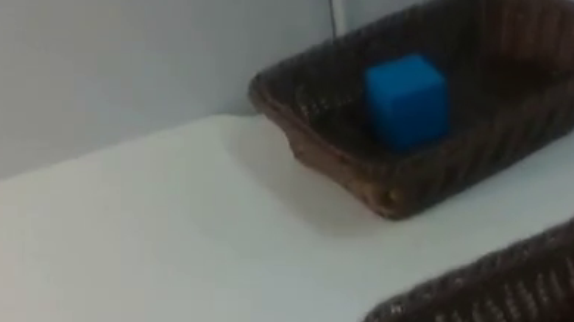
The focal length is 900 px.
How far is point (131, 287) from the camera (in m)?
0.653
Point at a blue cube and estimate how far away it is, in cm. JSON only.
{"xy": [406, 91], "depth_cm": 70.0}
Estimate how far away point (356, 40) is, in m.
0.772
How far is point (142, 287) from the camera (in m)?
0.652
